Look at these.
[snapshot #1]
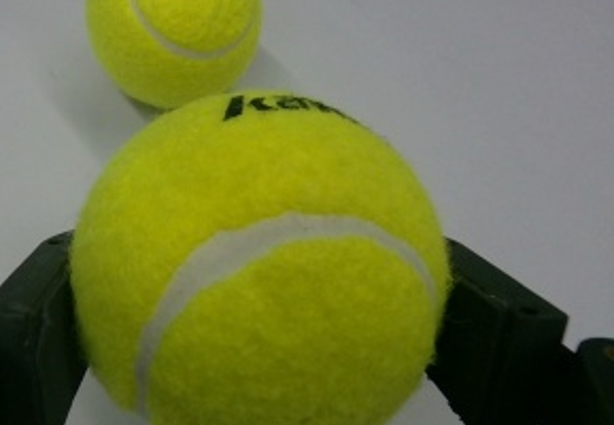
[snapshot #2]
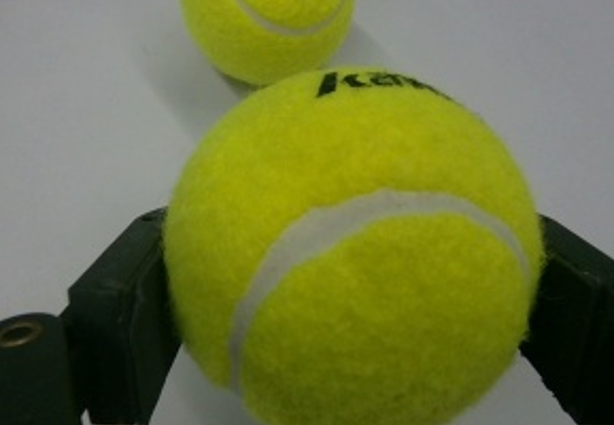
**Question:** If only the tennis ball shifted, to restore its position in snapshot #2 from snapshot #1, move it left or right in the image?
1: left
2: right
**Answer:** 2

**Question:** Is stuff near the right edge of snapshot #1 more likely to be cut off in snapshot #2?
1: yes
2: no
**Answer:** 1

